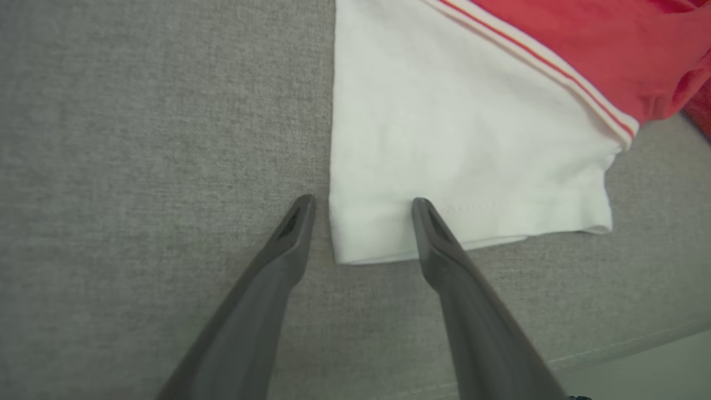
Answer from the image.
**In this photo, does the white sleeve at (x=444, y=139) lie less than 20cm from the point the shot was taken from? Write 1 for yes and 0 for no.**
1

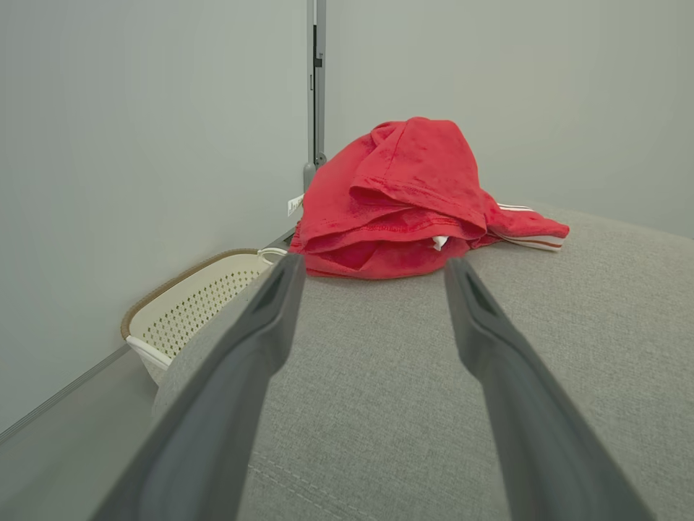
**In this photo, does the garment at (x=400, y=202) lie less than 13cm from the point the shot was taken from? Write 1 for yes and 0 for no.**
0

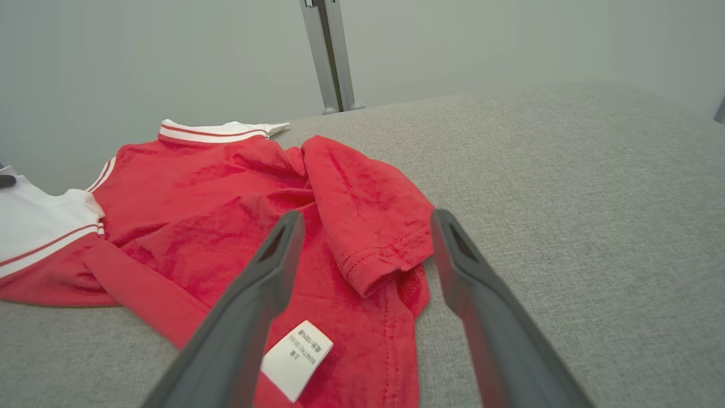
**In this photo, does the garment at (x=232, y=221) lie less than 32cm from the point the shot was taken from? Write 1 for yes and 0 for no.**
1

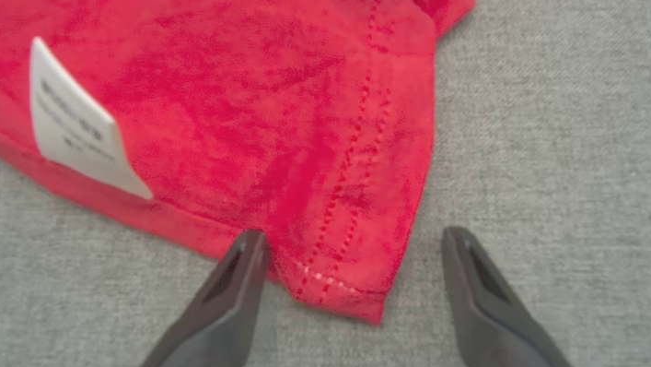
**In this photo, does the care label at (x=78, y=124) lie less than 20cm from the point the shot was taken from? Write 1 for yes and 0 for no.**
1

